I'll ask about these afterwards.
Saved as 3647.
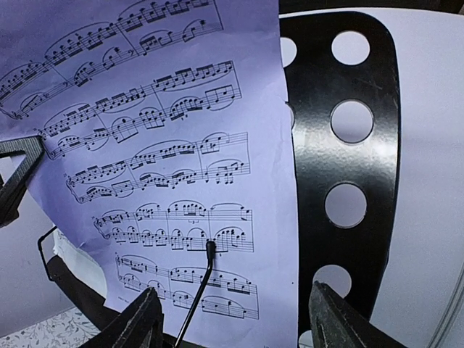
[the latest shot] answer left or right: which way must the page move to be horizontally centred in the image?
right

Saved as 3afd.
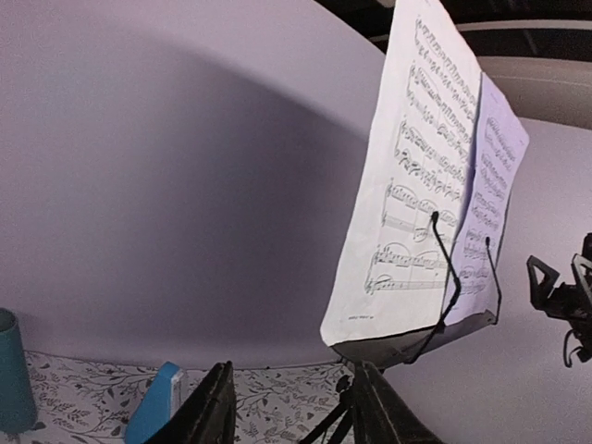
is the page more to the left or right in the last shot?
right

